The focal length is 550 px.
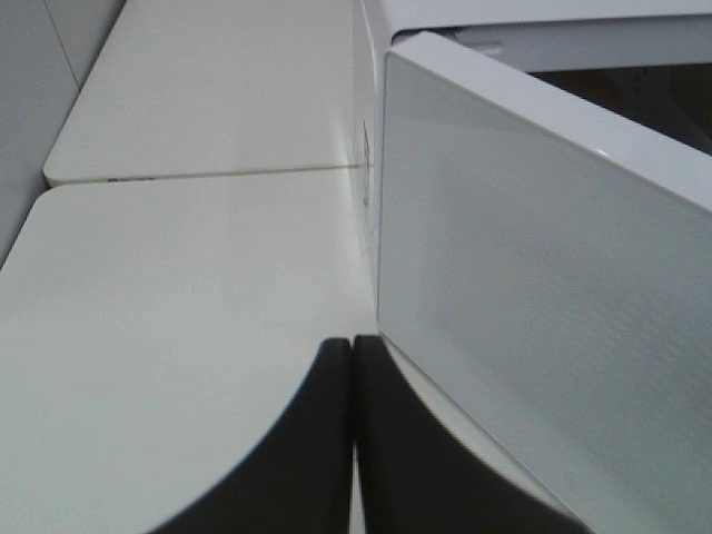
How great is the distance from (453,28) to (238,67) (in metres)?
0.615

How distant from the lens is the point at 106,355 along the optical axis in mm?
454

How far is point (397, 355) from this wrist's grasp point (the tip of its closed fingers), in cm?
33.2

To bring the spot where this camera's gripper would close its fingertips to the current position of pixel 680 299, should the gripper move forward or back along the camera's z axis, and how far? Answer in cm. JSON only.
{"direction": "forward", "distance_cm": 8.7}

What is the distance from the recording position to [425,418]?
0.280 ft

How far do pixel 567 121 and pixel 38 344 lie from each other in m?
0.446

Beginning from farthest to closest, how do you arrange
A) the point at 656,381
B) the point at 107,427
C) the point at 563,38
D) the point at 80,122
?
1. the point at 80,122
2. the point at 107,427
3. the point at 563,38
4. the point at 656,381

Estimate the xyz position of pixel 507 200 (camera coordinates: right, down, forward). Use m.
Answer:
(0.073, -0.020, 0.260)

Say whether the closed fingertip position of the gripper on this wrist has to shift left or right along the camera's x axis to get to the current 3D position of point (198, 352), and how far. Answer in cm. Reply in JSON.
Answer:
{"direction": "left", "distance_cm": 12.8}

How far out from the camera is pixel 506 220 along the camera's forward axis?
26.6cm

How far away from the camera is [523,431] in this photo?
1.121 feet

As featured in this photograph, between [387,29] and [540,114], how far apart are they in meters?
0.098

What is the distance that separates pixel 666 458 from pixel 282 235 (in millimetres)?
390

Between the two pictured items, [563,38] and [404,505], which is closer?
[404,505]

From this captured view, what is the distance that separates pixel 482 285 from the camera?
305 mm

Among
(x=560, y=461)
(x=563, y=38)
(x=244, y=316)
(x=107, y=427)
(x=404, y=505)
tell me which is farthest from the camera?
(x=244, y=316)

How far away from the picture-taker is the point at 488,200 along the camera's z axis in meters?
0.271

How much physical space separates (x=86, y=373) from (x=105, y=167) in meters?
0.300

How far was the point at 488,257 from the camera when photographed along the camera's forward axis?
289 millimetres

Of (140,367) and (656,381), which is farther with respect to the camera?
(140,367)

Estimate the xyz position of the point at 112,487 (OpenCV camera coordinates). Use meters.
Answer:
(-0.162, 0.165, 0.373)

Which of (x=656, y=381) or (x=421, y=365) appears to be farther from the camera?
(x=421, y=365)

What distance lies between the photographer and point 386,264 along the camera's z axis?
1.266 ft

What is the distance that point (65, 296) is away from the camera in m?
0.504

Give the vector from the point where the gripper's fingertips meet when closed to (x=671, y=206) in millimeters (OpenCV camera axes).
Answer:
(113, -45, 76)

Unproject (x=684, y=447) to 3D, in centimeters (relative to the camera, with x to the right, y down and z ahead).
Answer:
(14.1, 8.8, 23.7)

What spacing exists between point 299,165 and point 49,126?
1.060ft
